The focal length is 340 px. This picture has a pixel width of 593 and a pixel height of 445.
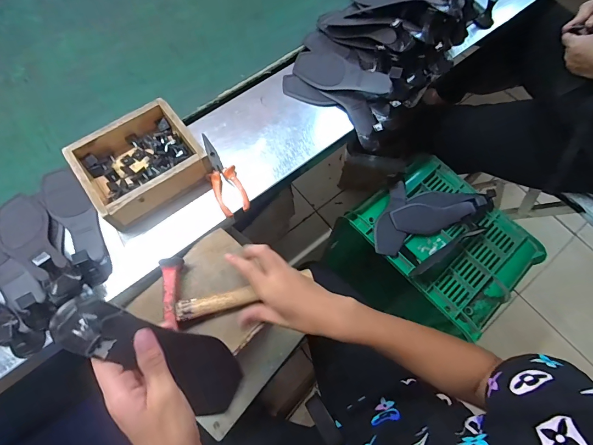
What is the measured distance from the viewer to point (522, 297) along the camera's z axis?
1372 mm

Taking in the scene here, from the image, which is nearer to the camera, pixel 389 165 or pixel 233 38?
pixel 233 38

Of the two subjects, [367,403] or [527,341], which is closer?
[367,403]

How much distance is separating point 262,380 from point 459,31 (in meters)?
0.818

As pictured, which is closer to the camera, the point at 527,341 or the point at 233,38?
the point at 233,38

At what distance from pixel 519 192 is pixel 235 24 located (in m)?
1.271

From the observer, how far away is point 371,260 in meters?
1.148

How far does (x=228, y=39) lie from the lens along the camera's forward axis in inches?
28.08

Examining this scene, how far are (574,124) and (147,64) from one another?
0.905 m

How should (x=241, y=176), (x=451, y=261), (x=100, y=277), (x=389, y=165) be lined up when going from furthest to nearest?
(x=389, y=165) > (x=451, y=261) > (x=241, y=176) > (x=100, y=277)

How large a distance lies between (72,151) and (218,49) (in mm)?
360

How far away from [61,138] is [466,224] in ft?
2.868

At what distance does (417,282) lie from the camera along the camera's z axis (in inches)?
29.35

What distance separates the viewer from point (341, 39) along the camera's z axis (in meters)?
0.697

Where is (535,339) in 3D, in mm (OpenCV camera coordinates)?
(982, 479, 1384)

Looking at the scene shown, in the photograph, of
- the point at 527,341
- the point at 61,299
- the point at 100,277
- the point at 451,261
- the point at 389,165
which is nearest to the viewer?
the point at 61,299

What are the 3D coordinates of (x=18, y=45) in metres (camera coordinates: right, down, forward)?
(-0.568, -0.362, 0.689)

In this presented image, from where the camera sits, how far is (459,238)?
0.801 metres

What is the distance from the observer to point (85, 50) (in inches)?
26.97

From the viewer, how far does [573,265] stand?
1.502 metres

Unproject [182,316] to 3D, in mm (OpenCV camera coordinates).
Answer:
(-152, 125, 447)

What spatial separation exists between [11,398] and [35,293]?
29.88 inches

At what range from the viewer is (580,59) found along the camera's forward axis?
0.676 metres
